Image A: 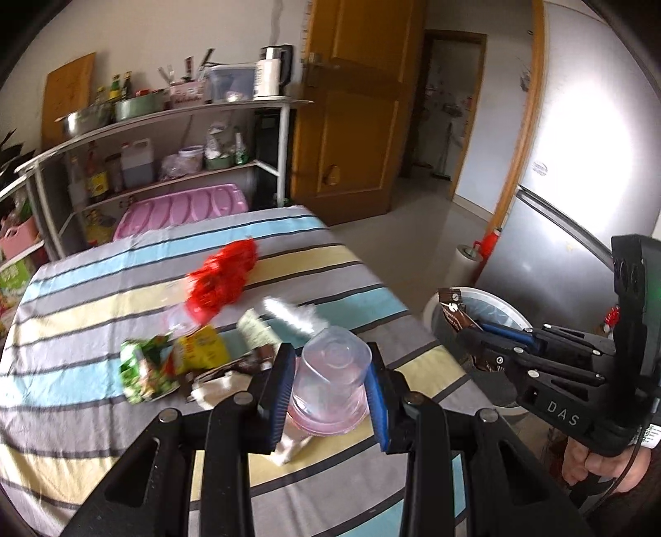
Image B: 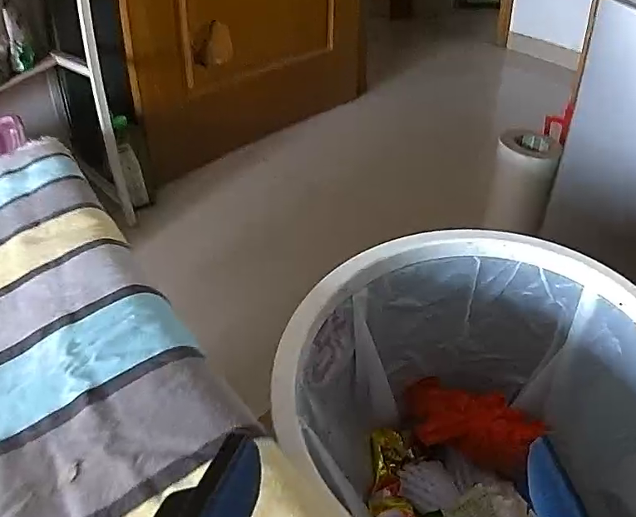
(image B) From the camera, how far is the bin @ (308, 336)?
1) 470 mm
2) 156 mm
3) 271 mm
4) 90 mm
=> 3)
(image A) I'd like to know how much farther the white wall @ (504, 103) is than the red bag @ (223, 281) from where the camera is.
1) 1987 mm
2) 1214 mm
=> 2)
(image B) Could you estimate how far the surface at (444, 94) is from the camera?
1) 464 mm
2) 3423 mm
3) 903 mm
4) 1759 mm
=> 4)
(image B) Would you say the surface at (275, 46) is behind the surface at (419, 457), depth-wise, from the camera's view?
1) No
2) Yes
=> 2)
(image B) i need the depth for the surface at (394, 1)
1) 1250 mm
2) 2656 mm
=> 2)
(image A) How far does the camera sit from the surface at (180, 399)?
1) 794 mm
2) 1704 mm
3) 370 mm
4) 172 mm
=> 4)
